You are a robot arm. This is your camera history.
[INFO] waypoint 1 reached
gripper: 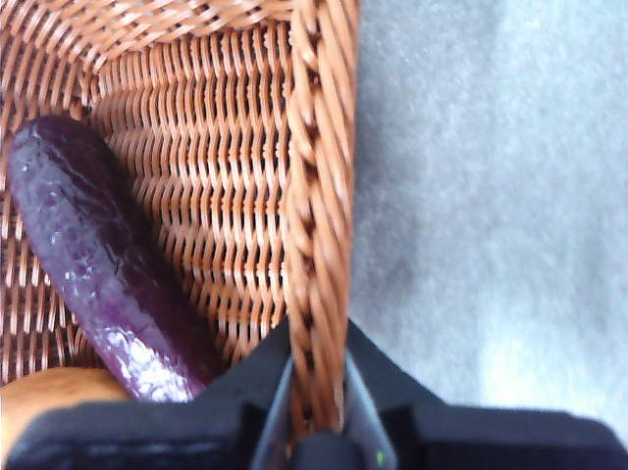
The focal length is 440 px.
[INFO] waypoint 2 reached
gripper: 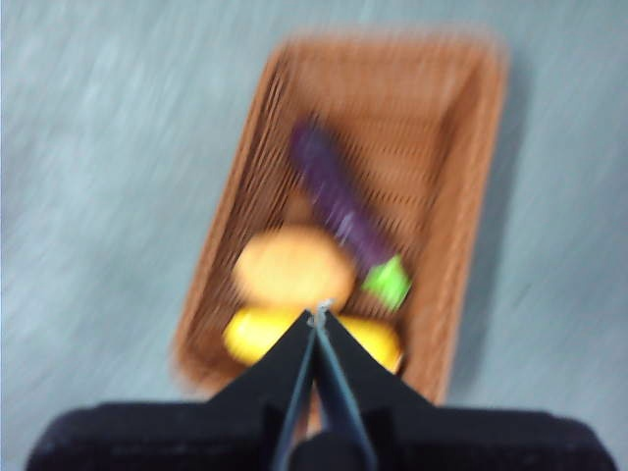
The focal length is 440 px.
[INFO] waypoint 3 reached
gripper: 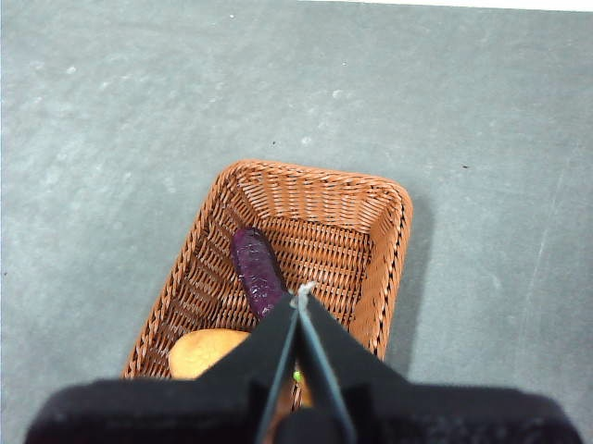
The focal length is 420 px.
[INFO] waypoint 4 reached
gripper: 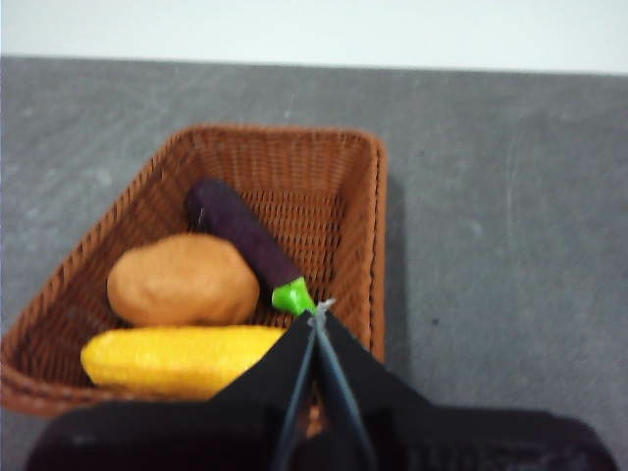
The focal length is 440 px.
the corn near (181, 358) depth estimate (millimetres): 237
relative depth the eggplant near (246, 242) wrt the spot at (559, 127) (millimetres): -225
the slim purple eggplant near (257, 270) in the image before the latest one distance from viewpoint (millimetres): 372
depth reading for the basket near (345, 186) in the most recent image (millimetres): 406
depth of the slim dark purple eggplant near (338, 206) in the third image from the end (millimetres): 343
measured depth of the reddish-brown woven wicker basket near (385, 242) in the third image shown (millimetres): 370
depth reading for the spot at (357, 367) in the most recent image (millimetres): 94
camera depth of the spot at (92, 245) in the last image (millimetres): 286
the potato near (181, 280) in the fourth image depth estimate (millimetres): 258
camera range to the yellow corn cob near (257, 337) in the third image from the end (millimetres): 328
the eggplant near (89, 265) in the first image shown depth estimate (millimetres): 160
